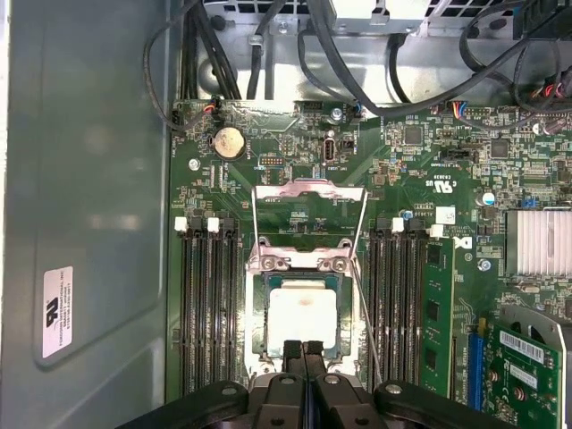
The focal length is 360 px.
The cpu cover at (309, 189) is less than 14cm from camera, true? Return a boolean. false
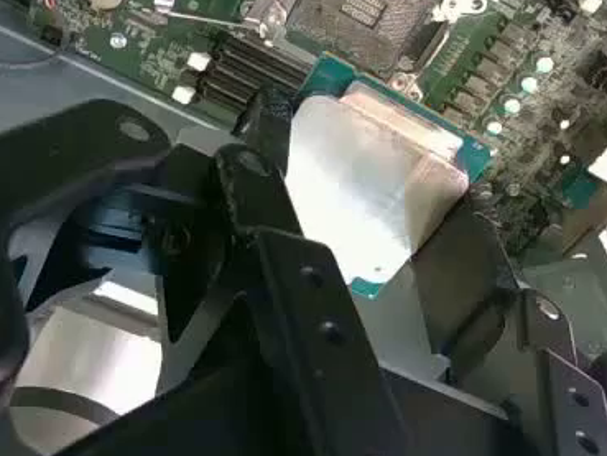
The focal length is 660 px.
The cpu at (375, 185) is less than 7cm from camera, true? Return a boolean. false
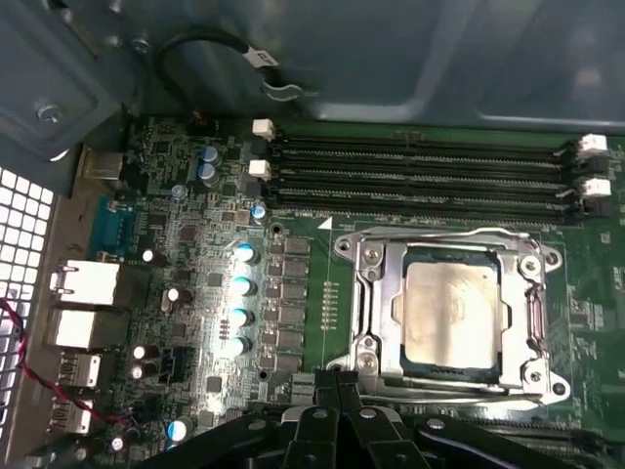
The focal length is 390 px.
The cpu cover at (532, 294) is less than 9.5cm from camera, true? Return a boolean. false
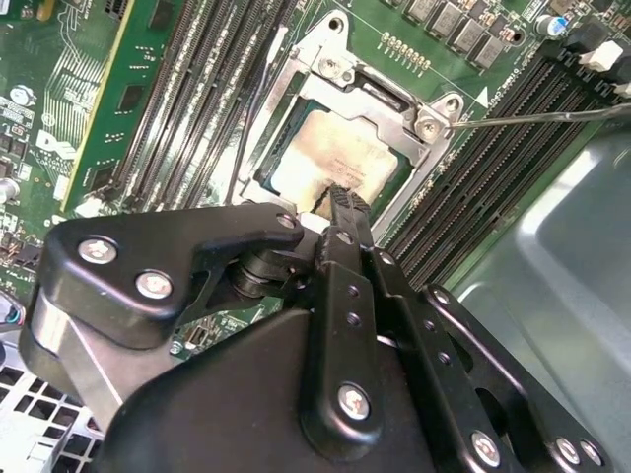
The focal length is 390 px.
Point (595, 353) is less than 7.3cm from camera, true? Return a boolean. false
